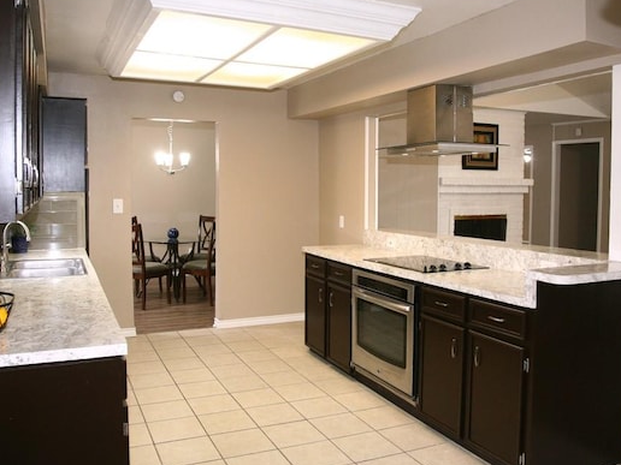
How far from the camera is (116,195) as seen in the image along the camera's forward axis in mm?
5444

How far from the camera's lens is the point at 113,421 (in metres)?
2.04

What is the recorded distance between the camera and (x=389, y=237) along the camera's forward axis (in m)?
4.85

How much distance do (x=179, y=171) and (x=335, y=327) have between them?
16.8ft

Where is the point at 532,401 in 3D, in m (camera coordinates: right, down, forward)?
(0.98, 0.75, 2.71)

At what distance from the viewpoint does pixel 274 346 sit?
5.22 metres

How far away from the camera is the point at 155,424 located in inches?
138

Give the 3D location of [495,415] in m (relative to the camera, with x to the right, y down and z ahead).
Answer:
(0.88, 0.87, 2.92)

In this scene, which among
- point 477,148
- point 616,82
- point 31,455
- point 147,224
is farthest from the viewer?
point 147,224

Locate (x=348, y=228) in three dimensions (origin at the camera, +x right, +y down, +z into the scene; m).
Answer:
(0.35, -0.03, 5.59)

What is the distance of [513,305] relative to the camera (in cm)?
280

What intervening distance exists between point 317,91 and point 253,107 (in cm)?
81

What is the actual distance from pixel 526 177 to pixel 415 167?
11.6 ft

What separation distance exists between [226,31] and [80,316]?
1.65 metres

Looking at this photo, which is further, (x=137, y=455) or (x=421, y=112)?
(x=421, y=112)

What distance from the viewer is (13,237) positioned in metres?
4.68

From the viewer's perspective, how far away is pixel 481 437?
302 centimetres

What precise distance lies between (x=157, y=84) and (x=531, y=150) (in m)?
5.90

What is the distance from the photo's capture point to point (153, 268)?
6941mm

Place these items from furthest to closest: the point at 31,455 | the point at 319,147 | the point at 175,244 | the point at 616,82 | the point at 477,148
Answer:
the point at 175,244, the point at 319,147, the point at 477,148, the point at 616,82, the point at 31,455

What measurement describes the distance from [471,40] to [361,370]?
2226mm

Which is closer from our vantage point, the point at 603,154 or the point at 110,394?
the point at 110,394

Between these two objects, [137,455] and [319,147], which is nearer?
[137,455]
